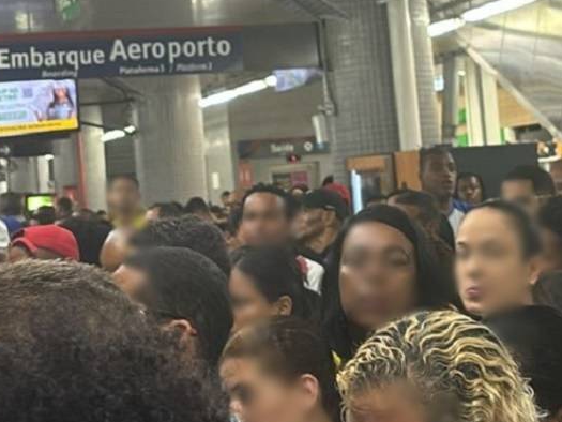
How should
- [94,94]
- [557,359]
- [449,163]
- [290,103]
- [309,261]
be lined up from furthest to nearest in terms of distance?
[290,103] > [94,94] > [449,163] > [309,261] > [557,359]

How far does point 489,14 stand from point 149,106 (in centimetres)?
759

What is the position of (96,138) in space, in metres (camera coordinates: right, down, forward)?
(-3.80, -1.49, 24.45)

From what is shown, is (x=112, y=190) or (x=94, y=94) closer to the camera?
(x=112, y=190)

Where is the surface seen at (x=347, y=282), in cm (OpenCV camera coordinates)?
(18, 20, 323)

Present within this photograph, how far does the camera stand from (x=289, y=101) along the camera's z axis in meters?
28.7

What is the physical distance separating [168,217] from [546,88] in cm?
1079

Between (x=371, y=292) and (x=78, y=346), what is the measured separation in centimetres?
199

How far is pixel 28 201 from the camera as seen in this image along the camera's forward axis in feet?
71.6

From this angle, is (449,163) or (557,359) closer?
(557,359)

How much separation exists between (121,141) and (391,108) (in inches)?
861

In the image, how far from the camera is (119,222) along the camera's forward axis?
638cm

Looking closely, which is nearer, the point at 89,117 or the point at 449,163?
the point at 449,163

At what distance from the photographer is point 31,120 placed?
1378 centimetres

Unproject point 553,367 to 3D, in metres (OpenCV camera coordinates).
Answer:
(0.52, 0.30, 2.24)

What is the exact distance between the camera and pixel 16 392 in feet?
3.72

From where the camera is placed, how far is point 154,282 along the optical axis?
2.71m

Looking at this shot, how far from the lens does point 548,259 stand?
3.60m

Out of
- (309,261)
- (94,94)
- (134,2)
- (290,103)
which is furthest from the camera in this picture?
(290,103)

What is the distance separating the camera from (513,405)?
5.81 ft

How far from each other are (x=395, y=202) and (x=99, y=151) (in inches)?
755

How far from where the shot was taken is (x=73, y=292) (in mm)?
1594

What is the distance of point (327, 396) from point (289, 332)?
0.16 meters
